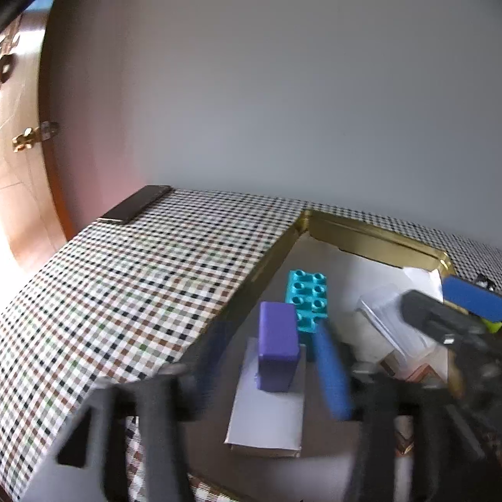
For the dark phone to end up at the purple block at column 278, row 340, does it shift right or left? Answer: right
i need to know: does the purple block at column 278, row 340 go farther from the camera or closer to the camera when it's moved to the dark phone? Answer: farther
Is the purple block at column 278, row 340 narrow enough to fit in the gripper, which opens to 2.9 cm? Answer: yes
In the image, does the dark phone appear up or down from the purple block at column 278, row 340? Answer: up
